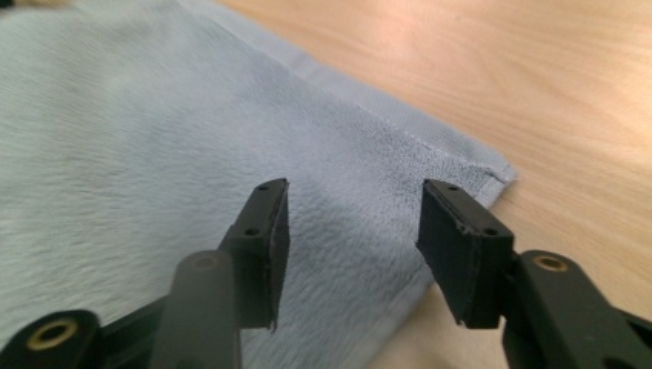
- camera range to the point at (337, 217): 144 millimeters.
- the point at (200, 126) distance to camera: 196 millimeters.
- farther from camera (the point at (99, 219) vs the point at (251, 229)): The point at (99, 219).
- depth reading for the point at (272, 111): 194 millimeters.
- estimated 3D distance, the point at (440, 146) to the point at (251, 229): 112 millimeters.
